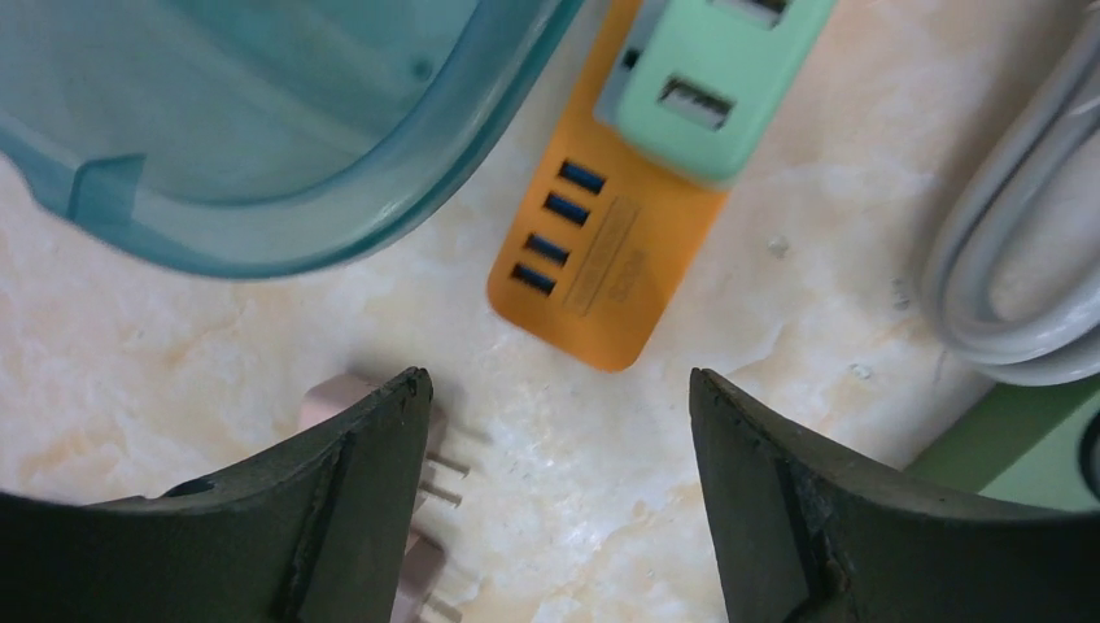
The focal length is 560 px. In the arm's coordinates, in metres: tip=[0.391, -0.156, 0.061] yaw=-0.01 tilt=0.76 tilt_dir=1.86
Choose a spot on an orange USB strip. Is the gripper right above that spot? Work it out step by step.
Orange USB strip: at (624, 260)
Going straight down, the gripper lands at: (592, 350)
Offset right in the picture ≈ 0.016 m
Offset up in the picture ≈ 0.033 m
Picture right, in the arm's axes = (cos(yaw), sin(yaw)) = (cos(-0.01), sin(-0.01)) = (1.000, -0.010)
Picture up, in the arm's axes = (-sin(yaw), cos(yaw)) = (0.010, 1.000)
Move = offset right · picture right + offset up · picture up = 0.016 · (1.000, -0.010) + 0.033 · (0.010, 1.000) = (0.016, 0.033) m
Target = tip + move = (0.391, -0.156) + (0.016, 0.033) = (0.407, -0.123) m
Distance to move = √(0.016² + 0.033²) = 0.037 m
Lined up (within 0.02 m)? 0.037 ≥ 0.02, so no
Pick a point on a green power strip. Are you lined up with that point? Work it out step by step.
Green power strip: at (1025, 454)
Going straight down, the gripper lands at: (592, 350)
Offset right in the picture ≈ 0.116 m
Offset up in the picture ≈ -0.014 m
Picture right, in the arm's axes = (cos(yaw), sin(yaw)) = (cos(-0.01), sin(-0.01)) = (1.000, -0.010)
Picture up, in the arm's axes = (-sin(yaw), cos(yaw)) = (0.010, 1.000)
Move = offset right · picture right + offset up · picture up = 0.116 · (1.000, -0.010) + (-0.014) · (0.010, 1.000) = (0.116, -0.015) m
Target = tip + move = (0.391, -0.156) + (0.116, -0.015) = (0.507, -0.171) m
Distance to move = √(0.116² + (-0.015)²) = 0.117 m
Lined up (within 0.02 m)? 0.117 ≥ 0.02, so no
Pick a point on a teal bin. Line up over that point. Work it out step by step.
Teal bin: at (260, 170)
Going straight down, the gripper lands at: (592, 350)
Offset right in the picture ≈ -0.123 m
Offset up in the picture ≈ 0.062 m
Picture right, in the arm's axes = (cos(yaw), sin(yaw)) = (cos(-0.01), sin(-0.01)) = (1.000, -0.010)
Picture up, in the arm's axes = (-sin(yaw), cos(yaw)) = (0.010, 1.000)
Move = offset right · picture right + offset up · picture up = -0.123 · (1.000, -0.010) + 0.062 · (0.010, 1.000) = (-0.122, 0.063) m
Target = tip + move = (0.391, -0.156) + (-0.122, 0.063) = (0.269, -0.093) m
Distance to move = √((-0.122)² + 0.063²) = 0.137 m
Lined up already (within 0.02 m)? 0.137 ≥ 0.02, so no
